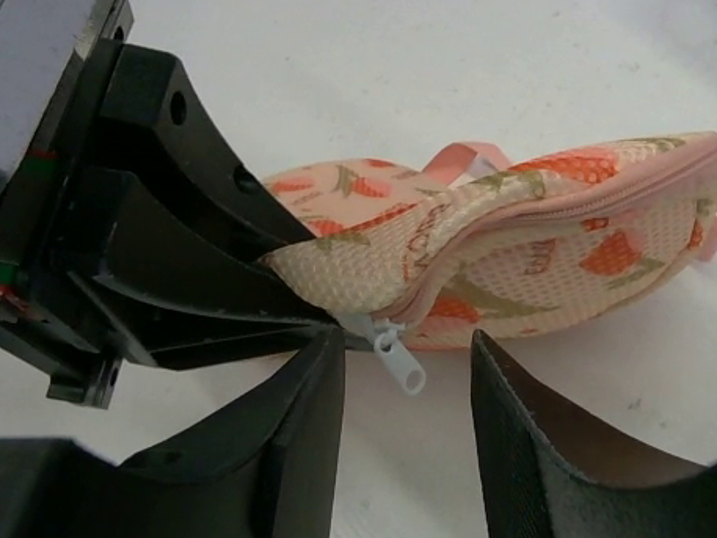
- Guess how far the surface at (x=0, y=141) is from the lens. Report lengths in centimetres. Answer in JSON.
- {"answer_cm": 8.3}
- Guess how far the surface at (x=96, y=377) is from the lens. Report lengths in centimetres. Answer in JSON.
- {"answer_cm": 19.3}
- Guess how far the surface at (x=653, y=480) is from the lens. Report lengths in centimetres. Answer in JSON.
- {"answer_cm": 6.4}
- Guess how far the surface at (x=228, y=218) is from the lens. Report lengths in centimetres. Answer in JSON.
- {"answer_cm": 16.5}
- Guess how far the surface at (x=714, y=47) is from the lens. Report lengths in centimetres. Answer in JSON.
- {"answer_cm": 34.9}
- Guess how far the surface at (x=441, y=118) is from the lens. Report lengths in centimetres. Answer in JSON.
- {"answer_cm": 39.6}
